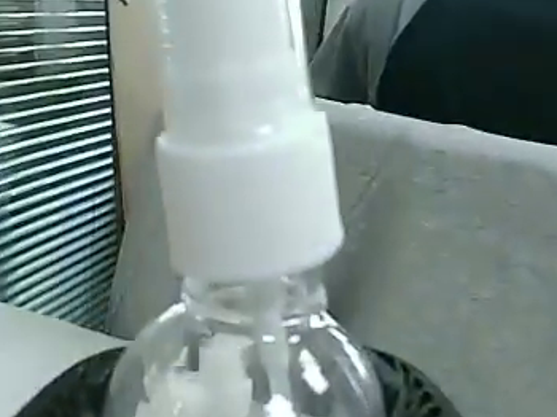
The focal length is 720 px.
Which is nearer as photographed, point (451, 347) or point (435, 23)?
point (451, 347)

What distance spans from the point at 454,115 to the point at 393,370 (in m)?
0.590

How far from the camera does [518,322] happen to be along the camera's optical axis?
0.397m

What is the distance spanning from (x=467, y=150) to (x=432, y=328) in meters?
0.103

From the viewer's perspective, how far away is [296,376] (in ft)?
0.336

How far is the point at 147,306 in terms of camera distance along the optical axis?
504 mm

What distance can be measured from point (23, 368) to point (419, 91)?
0.433m

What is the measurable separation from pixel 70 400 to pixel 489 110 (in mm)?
609

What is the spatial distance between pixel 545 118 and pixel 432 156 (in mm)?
290

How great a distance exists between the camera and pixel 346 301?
1.438 feet

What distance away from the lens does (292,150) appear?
95 mm

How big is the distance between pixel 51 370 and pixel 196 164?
0.456 m

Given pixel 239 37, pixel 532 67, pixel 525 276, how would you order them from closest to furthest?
pixel 239 37 < pixel 525 276 < pixel 532 67

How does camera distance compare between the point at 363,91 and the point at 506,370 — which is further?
the point at 363,91

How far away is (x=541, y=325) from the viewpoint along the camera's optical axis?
393mm

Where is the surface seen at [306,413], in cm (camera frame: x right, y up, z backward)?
(0.4, -3.0, -10.3)

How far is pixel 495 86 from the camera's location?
66.2 cm

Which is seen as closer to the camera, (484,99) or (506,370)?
(506,370)

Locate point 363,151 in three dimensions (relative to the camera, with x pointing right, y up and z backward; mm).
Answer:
(49, 32, -416)

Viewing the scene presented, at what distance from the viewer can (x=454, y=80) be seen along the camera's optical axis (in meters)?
0.679

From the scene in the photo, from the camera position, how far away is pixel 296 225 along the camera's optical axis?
97 millimetres

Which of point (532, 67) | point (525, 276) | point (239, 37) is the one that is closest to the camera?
point (239, 37)

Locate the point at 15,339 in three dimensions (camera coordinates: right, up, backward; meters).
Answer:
(-0.205, -0.102, -0.547)
